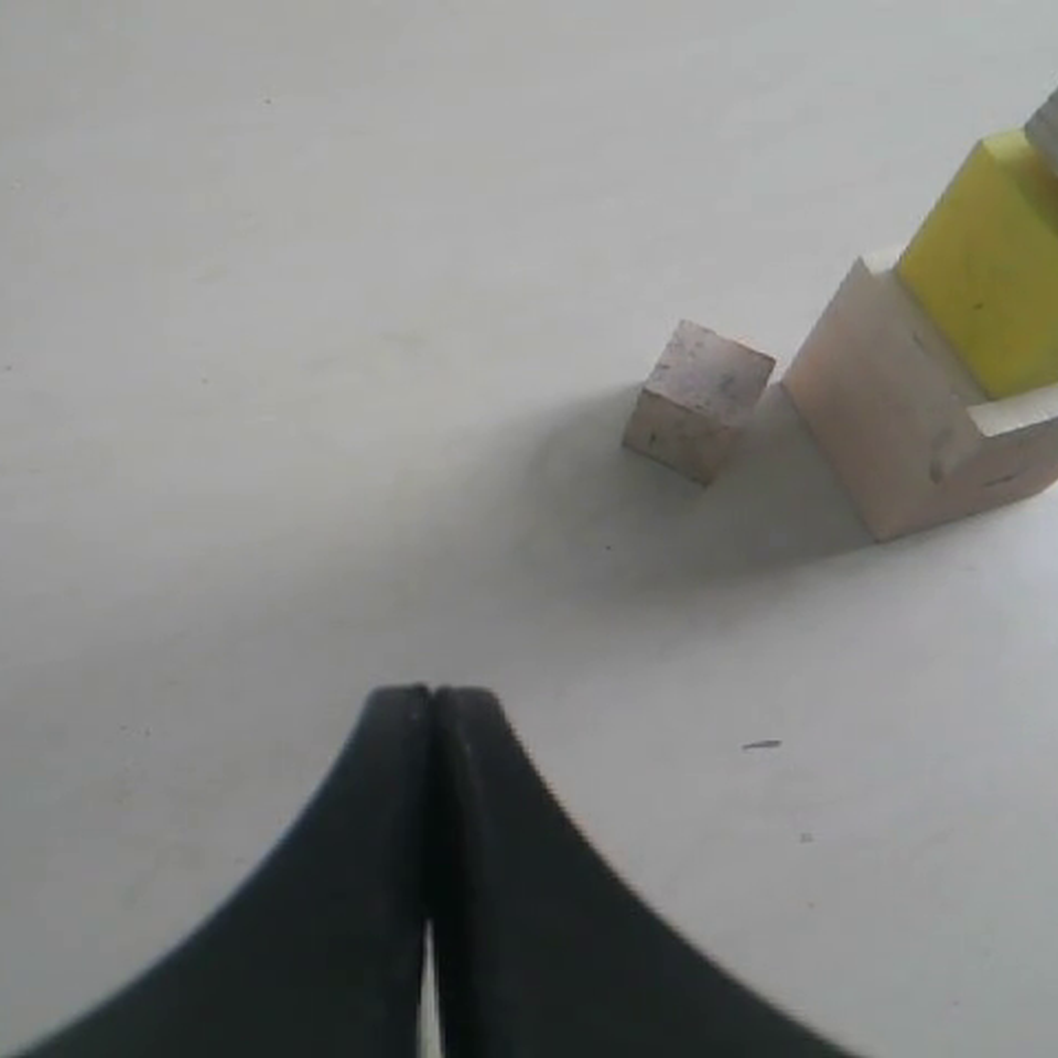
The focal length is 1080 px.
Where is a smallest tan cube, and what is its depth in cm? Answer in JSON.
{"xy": [702, 395], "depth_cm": 39.9}
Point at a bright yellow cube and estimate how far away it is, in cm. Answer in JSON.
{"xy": [1010, 265], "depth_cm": 33.4}
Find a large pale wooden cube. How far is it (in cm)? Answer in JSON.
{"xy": [926, 452], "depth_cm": 37.9}
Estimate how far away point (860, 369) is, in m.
0.40
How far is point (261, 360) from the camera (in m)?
0.44
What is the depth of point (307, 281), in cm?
46.6
